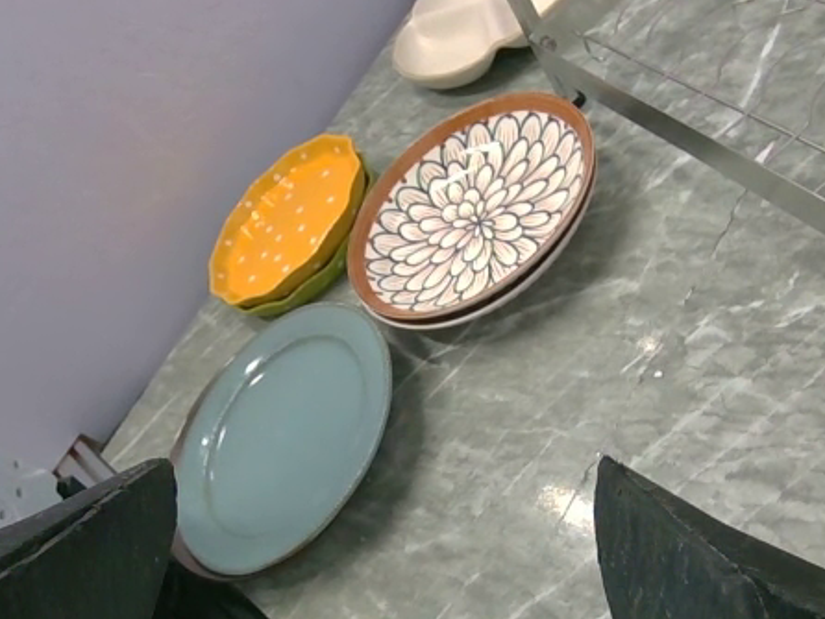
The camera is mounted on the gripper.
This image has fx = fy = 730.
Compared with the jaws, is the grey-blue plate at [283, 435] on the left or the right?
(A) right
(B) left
B
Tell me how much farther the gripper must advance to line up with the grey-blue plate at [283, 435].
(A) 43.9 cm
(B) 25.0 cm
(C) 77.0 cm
B
